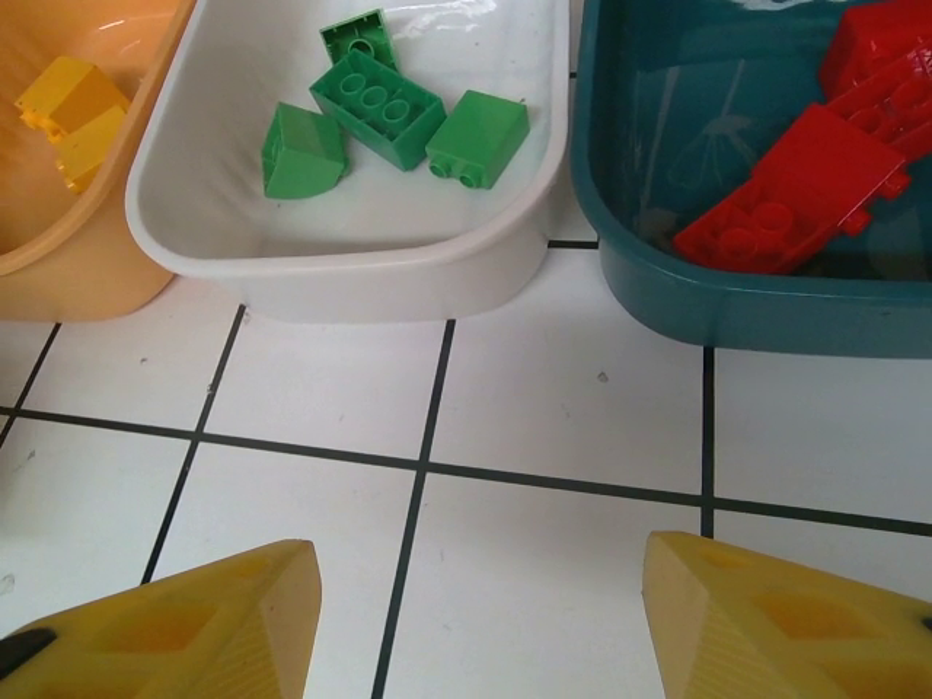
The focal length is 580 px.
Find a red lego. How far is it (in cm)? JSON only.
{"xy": [810, 190], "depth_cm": 20.3}
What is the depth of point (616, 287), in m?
0.202
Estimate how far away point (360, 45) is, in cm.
28.6
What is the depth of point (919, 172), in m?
0.217
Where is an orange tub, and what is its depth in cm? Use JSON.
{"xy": [73, 265], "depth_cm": 22.6}
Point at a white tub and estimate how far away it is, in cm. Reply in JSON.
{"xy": [412, 217], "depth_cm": 26.0}
